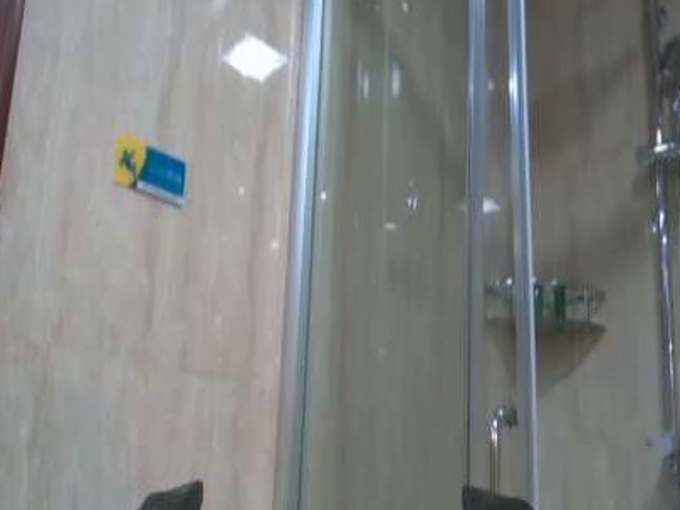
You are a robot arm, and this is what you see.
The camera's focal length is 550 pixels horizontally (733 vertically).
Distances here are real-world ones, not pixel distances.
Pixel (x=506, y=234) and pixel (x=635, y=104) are 0.924 m apart.
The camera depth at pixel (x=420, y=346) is 0.896 m.
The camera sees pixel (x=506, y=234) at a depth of 0.809 m.
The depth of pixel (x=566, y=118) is 1.657 m.
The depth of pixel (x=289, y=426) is 0.994 m.
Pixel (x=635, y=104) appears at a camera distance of 1.513 m.
